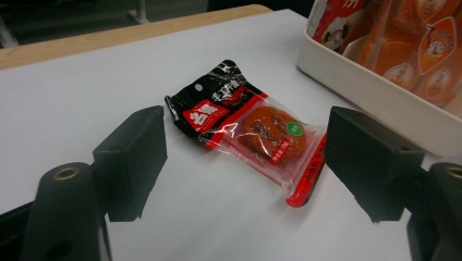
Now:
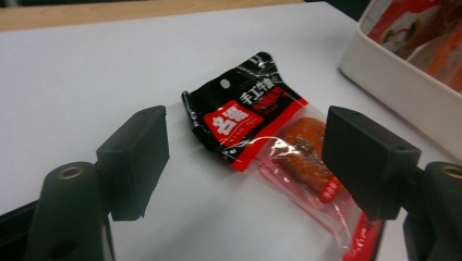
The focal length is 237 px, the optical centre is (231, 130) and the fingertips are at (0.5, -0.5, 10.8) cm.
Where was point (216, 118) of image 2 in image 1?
[193, 113]
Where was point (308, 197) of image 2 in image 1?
[264, 163]
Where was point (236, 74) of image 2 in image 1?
[208, 79]
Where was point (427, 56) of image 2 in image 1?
[358, 50]
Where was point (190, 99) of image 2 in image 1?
[171, 101]
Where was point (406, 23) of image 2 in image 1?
[339, 25]
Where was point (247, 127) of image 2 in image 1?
[216, 118]
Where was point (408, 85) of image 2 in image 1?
[346, 74]
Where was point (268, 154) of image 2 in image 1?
[231, 135]
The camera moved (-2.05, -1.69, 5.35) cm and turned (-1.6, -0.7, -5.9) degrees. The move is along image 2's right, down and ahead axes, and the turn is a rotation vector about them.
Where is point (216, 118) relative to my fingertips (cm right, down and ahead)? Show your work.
In image 1: (193, 113)
Lens distortion: small
Corrected for the turn = (193, 113) rotated by (1.6, 0.7, 5.9) degrees = (198, 103)
Shift in x = 198 − 216 = -18 px
Pixels from centre = 198 − 231 = -33 px
Depth = (focal length × move right − pixels from centre × move ahead) / shift = (237 × (-2.05) − (-33) × 5.35) / (-18) = (-485.85 − (-176.55)) / (-18) = -309.3 / (-18) = 17.2 cm
Right of the camera = (x − centre x) × depth / focal length = (216 − 231) × 17.2 / 237 = -1.1 cm
Down from the camera = (y − centre y) × depth / focal length = (118 − 130) × 17.2 / 237 = -0.9 cm
Offset = (right, down, depth) − fingertips = (-1.1, -0.9, 17.2) − (0.5, -0.5, 10.8) = (-1.6, -0.4, 6.4) cm
Would closing now pinch that exact spot? no
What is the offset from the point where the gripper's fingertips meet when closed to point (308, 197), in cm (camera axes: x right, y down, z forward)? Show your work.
In image 1: (264, 163)
Lens distortion: small
Corrected for the turn = (264, 163) rotated by (1.6, 0.7, 5.9) degrees = (264, 160)
Shift in x = 264 − 308 = -44 px
Pixels from centre = 264 − 231 = 33 px
Depth = (focal length × move right − pixels from centre × move ahead) / shift = (237 × (-2.05) − 33 × 5.35) / (-44) = (-485.85 − 176.55) / (-44) = -662.4 / (-44) = 15.1 cm
Right of the camera = (x − centre x) × depth / focal length = (308 − 231) × 15.1 / 237 = 4.9 cm
Down from the camera = (y − centre y) × depth / focal length = (197 − 130) × 15.1 / 237 = 4.3 cm
Offset = (right, down, depth) − fingertips = (4.9, 4.3, 15.1) − (0.5, -0.5, 10.8) = (4.4, 4.8, 4.3) cm
Would closing now pinch that exact spot? no
